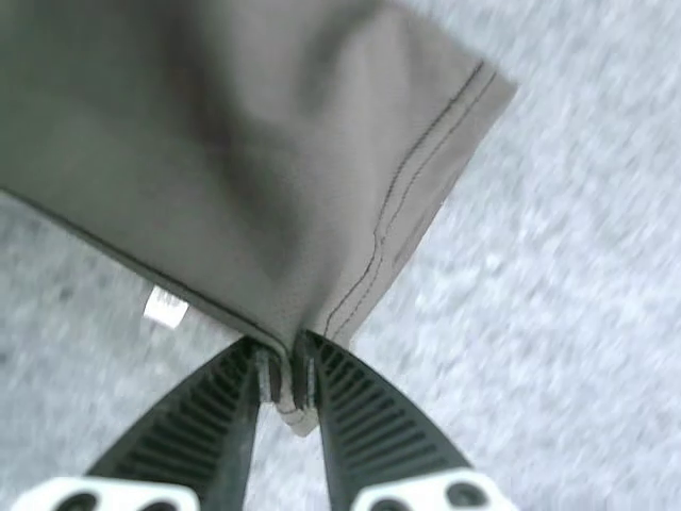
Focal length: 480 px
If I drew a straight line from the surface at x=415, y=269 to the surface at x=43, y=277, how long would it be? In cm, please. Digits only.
15.3
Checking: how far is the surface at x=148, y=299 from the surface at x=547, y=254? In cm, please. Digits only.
17.2
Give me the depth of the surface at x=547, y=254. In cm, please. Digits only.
21.1
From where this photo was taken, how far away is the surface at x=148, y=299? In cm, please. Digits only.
20.3
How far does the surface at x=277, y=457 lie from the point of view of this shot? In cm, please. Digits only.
21.3
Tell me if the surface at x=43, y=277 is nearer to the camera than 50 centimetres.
Yes
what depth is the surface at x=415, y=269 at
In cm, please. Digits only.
20.5
